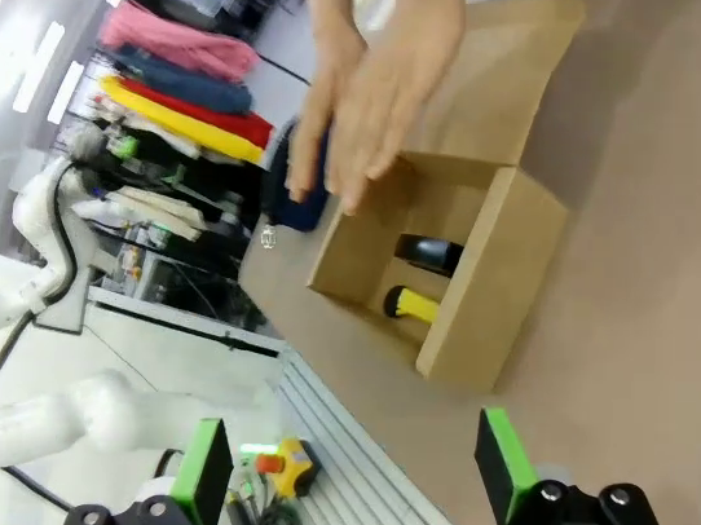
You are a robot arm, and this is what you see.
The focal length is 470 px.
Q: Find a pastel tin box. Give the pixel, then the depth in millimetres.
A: Not in the image
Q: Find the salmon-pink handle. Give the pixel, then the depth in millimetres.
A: Not in view
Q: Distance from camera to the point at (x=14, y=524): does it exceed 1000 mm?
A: Yes
